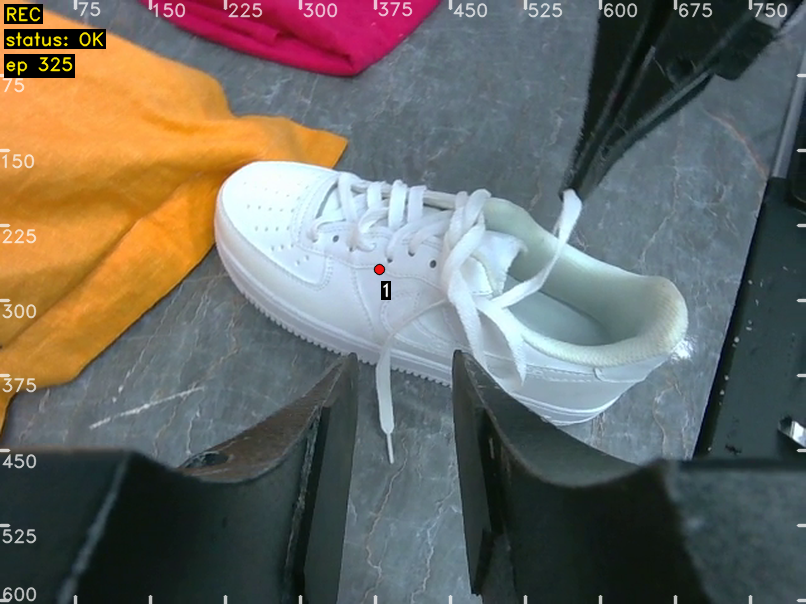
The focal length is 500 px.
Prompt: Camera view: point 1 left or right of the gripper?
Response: left

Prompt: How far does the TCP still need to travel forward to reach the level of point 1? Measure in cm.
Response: approximately 10.0cm

